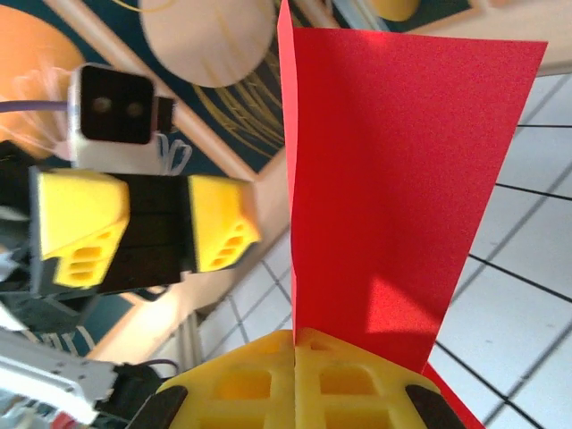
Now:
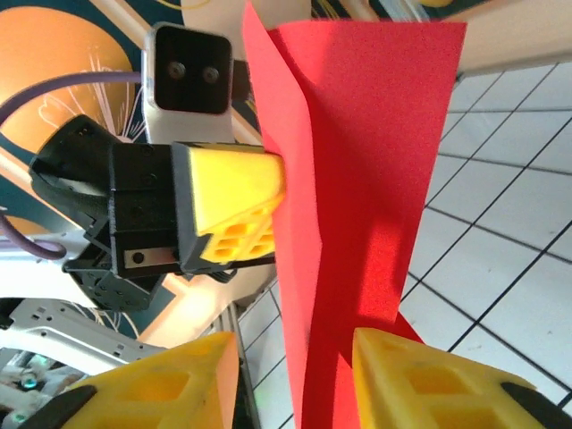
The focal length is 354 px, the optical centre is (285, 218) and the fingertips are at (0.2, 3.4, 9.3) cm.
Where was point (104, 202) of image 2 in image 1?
[25, 226]
